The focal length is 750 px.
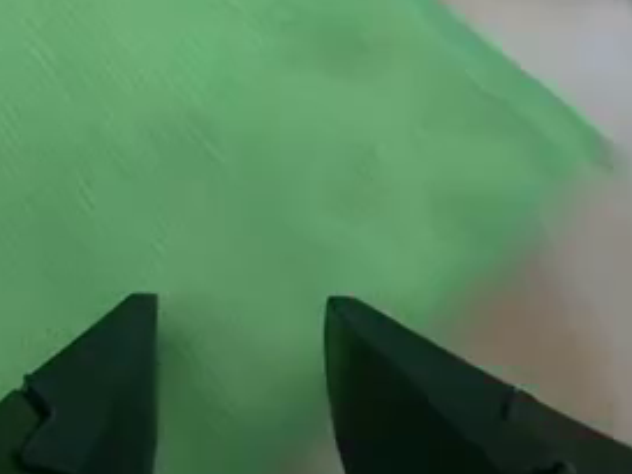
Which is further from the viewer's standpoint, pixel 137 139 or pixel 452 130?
pixel 452 130

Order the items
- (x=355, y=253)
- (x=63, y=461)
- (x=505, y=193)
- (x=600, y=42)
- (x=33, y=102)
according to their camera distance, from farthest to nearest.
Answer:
(x=600, y=42)
(x=505, y=193)
(x=355, y=253)
(x=33, y=102)
(x=63, y=461)

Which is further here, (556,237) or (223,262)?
(556,237)

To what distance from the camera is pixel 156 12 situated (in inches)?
5.08

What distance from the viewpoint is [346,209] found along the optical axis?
0.451 feet

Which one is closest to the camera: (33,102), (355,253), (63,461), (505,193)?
(63,461)

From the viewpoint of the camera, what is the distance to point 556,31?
0.588 ft

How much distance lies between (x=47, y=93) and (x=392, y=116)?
66 mm

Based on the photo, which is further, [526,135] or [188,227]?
[526,135]

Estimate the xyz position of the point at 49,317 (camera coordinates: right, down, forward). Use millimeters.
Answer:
(-39, 12, 106)

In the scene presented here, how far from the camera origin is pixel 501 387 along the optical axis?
0.081 metres

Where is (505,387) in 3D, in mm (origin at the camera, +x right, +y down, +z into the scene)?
(19, 15, 81)

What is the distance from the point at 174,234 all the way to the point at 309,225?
2.5 cm

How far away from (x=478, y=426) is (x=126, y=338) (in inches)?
1.59

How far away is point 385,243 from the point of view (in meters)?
0.140

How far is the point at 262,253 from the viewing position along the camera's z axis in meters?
0.127

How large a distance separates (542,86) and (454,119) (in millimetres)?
27

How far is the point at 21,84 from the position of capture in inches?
4.46

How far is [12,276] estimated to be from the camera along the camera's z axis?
0.345 ft

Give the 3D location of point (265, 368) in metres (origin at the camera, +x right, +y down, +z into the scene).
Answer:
(-0.009, 0.021, 0.121)

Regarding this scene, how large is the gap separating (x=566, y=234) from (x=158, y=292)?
87 mm

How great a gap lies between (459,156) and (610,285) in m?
0.041

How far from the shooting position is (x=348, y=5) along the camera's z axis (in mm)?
151
